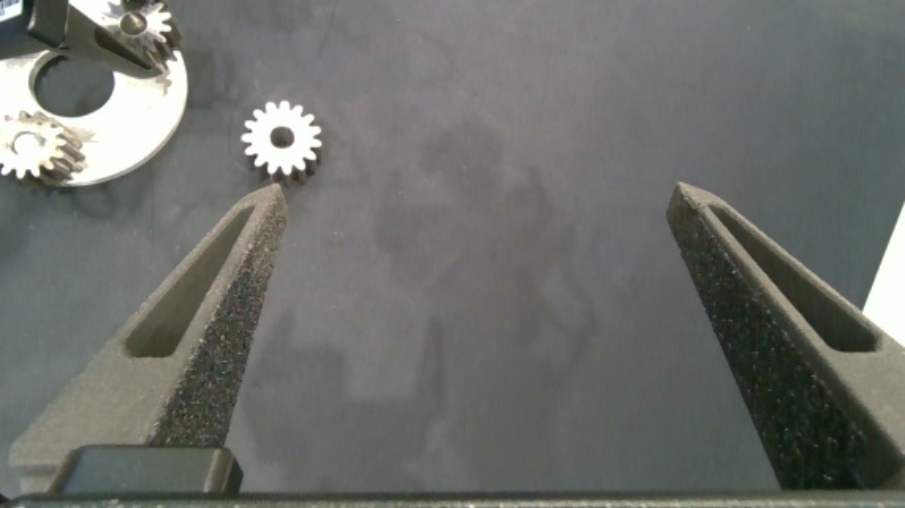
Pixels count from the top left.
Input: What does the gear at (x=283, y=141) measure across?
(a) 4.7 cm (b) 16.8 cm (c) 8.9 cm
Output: (a) 4.7 cm
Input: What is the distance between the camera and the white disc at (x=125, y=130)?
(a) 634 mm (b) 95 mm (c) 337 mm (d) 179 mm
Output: (c) 337 mm
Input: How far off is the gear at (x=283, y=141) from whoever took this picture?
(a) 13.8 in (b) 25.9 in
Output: (a) 13.8 in
